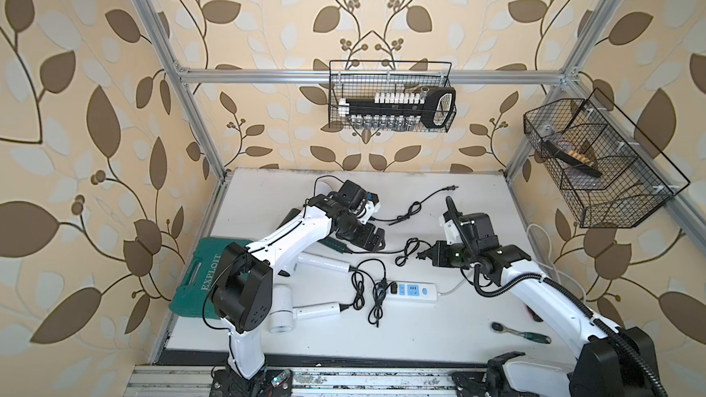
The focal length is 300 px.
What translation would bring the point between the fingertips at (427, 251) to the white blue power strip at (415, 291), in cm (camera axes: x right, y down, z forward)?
-2.7, 12.2, 2.9
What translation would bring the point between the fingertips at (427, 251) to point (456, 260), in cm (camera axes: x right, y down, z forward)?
3.4, -0.1, -13.6
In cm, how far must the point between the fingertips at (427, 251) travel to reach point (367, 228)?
20.5
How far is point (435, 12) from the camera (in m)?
0.81
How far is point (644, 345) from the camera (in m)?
0.41
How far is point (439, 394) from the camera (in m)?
0.74
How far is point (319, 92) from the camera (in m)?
0.99
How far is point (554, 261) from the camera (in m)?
1.00
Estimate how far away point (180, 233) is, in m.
1.00
